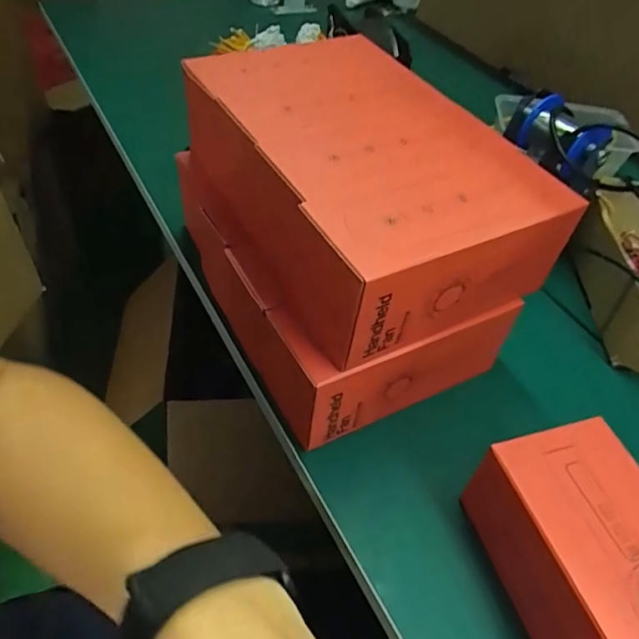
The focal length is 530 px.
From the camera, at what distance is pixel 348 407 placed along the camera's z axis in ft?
1.237

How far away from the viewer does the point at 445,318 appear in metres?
0.364

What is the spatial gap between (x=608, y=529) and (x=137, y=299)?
961 mm

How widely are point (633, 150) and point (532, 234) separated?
1.262ft

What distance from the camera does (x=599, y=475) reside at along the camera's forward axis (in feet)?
1.042

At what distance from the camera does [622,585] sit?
10.88 inches

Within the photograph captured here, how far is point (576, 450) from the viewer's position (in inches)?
12.91

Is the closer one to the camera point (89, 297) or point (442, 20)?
point (442, 20)

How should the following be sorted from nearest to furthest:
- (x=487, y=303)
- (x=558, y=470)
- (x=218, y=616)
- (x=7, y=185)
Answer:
(x=218, y=616)
(x=558, y=470)
(x=487, y=303)
(x=7, y=185)

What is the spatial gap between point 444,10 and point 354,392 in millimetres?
1001

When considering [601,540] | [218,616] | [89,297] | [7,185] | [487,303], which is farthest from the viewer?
[89,297]

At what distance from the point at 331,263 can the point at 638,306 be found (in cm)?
25.6

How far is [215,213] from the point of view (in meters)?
0.479

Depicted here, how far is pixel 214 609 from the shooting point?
0.577ft

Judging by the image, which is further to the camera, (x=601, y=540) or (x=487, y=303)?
(x=487, y=303)

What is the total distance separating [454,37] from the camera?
1102mm

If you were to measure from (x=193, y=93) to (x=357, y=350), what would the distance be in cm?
26.0

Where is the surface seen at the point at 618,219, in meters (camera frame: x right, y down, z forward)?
(0.306, -0.102, 0.543)

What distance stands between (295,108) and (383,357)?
0.205 metres

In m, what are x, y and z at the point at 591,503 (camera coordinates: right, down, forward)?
(0.156, 0.105, 0.305)

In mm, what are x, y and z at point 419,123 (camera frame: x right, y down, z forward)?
(73, -143, 388)

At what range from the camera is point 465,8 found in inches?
41.84
